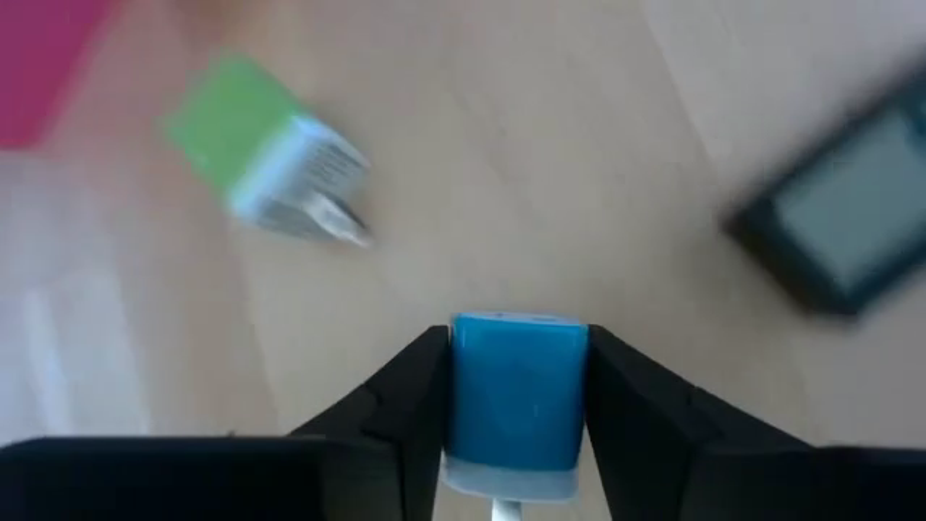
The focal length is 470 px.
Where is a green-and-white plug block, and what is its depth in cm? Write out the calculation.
Location: (268, 149)
Edges: (236, 216), (320, 120)
Apparent span = sqrt((320 - 236)**2 + (216 - 120)**2) = 128 px
Physical span ~ 3.1 cm
Depth = focal length * physical span / apparent span = 470 * 3.1 / 128 = 11.4 cm
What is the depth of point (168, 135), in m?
0.16
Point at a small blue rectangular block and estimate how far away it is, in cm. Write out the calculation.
Location: (517, 398)
Edges: (451, 413), (582, 422)
Apparent span = sqrt((582 - 451)**2 + (422 - 413)**2) = 131 px
Physical span ~ 2.5 cm
Depth = focal length * physical span / apparent span = 470 * 2.5 / 131 = 9.0 cm
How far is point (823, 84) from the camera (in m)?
0.11
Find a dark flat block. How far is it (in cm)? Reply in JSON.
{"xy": [847, 233], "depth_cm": 10.1}
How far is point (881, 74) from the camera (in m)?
0.11
